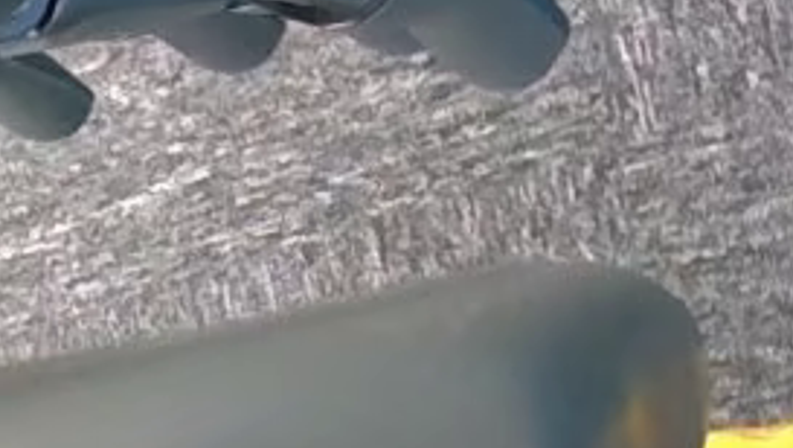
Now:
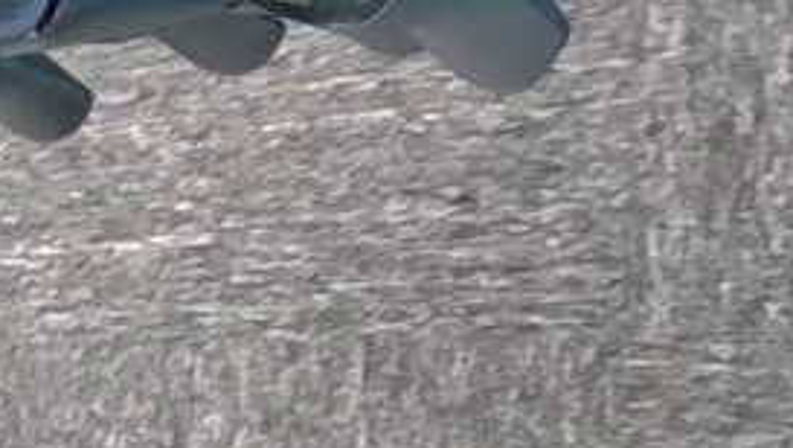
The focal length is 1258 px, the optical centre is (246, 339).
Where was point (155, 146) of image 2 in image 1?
[136, 100]
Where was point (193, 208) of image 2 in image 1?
[184, 147]
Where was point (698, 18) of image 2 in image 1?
out of view
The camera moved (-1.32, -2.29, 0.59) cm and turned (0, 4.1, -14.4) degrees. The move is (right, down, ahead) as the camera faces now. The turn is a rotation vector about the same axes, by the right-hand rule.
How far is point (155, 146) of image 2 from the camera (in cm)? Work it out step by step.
Same point in image 1: (136, 100)
Lens distortion: small
Without the rotation = (136, 100) rotated by (0, -4.1, 14.4) degrees = (109, 67)
Parallax in y = 67 - 146 = -79 px
Pixels from centre = 67 - 339 = -272 px
Depth = (focal length * move down - pixels from centre * move ahead) / parallax = (1258 * (-2.29) - (-272) * 0.59) / (-79) = (-2880.82 - (-160.48)) / (-79) = -2720.34 / (-79) = 34.4 cm
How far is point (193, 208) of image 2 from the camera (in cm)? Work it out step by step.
Same point in image 1: (184, 147)
Lens distortion: small
Without the rotation = (184, 147) rotated by (0, -4.1, 14.4) degrees = (144, 125)
Parallax in y = 125 - 208 = -83 px
Pixels from centre = 125 - 339 = -214 px
Depth = (focal length * move down - pixels from centre * move ahead) / parallax = (1258 * (-2.29) - (-214) * 0.59) / (-83) = (-2880.82 - (-126.26)) / (-83) = -2754.56 / (-83) = 33.2 cm
